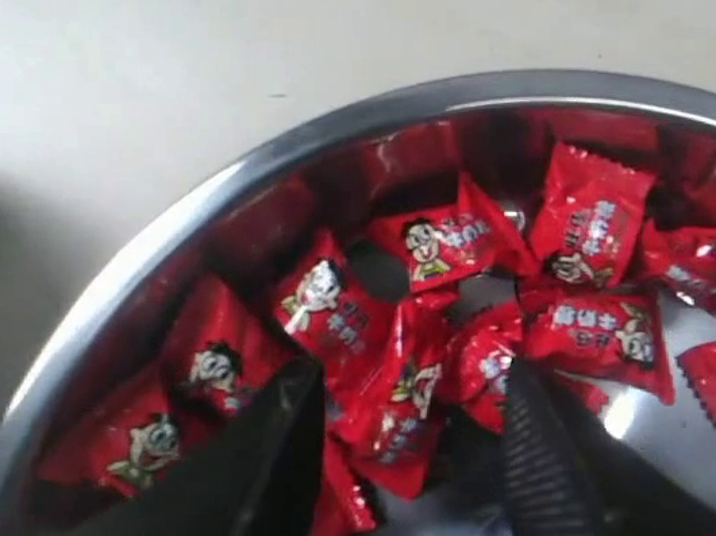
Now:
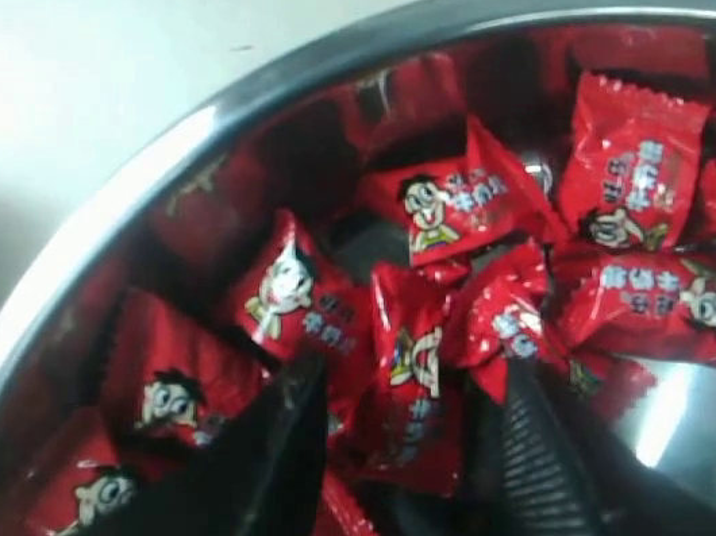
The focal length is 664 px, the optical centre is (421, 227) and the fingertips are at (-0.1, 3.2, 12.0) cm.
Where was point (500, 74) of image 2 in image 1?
[491, 139]
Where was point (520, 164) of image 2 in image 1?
[500, 209]
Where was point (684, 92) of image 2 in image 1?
[635, 163]
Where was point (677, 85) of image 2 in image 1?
[630, 158]
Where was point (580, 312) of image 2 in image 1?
[539, 335]
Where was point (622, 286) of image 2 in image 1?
[570, 323]
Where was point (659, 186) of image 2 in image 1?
[609, 238]
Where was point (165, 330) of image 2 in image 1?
[224, 309]
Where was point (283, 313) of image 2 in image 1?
[312, 311]
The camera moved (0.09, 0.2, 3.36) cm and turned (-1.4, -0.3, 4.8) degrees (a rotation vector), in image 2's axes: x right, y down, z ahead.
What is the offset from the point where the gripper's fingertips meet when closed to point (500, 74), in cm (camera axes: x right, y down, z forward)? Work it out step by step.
Same point in image 1: (491, 139)
Lens distortion: small
Without the rotation = (491, 139) rotated by (1.4, 0.3, -4.8) degrees = (486, 117)
Shift in y = 117 − 74 = 43 px
Pixels from centre = 117 − 227 = -110 px
Depth = (focal length × move down − pixels from centre × move ahead) / shift = (664 × 0.2 − (-110) × 3.36) / 43 = (132.8 − (-369.6)) / 43 = 502.4 / 43 = 11.7 cm
Right of the camera = (x − centre x) × depth / focal length = (500 − 421) × 11.7 / 664 = 1.4 cm
Down from the camera = (y − centre y) × depth / focal length = (74 − 227) × 11.7 / 664 = -2.7 cm
Offset = (right, down, depth) − fingertips = (1.4, -2.7, 11.7) − (-0.1, 3.2, 12.0) = (1.5, -5.9, -0.3) cm
Between the fingers? no
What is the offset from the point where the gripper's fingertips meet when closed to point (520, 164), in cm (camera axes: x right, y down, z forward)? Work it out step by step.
Same point in image 1: (500, 209)
Lens distortion: small
Without the rotation = (500, 209) rotated by (1.4, 0.3, -4.8) degrees = (501, 186)
Shift in y = 186 − 164 = 22 px
Pixels from centre = 186 − 227 = -41 px
Depth = (focal length × move down − pixels from centre × move ahead) / shift = (664 × 0.2 − (-41) × 3.36) / 22 = (132.8 − (-137.76)) / 22 = 270.56 / 22 = 12.3 cm
Right of the camera = (x − centre x) × depth / focal length = (520 − 421) × 12.3 / 664 = 1.8 cm
Down from the camera = (y − centre y) × depth / focal length = (164 − 227) × 12.3 / 664 = -1.2 cm
Offset = (right, down, depth) − fingertips = (1.8, -1.2, 12.3) − (-0.1, 3.2, 12.0) = (1.9, -4.4, 0.3) cm
Between the fingers? no
